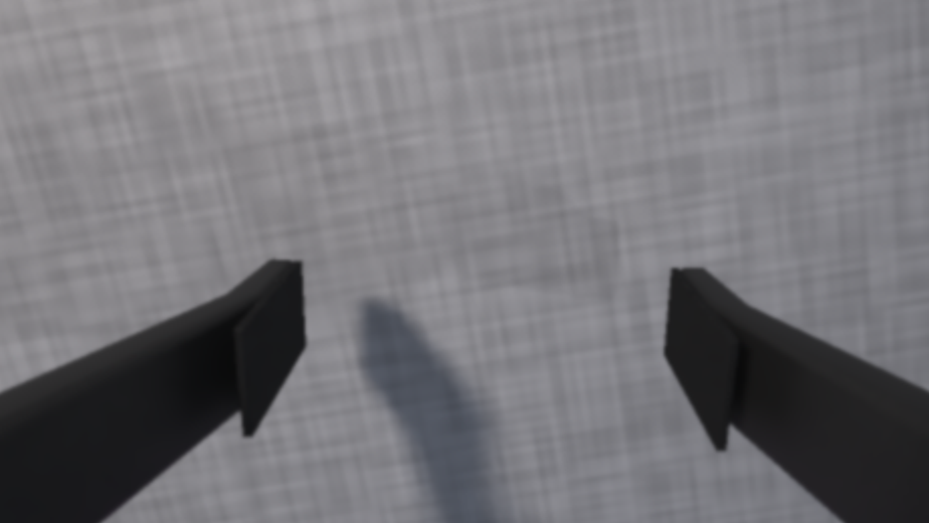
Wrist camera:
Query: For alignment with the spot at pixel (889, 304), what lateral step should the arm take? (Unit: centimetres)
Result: 10.1 cm to the right, roughly.
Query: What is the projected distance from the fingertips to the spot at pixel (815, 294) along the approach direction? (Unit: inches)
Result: I'd say 1.1 in.
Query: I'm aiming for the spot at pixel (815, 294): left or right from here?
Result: The spot at pixel (815, 294)? right.
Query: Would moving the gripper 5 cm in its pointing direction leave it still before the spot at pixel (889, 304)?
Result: no
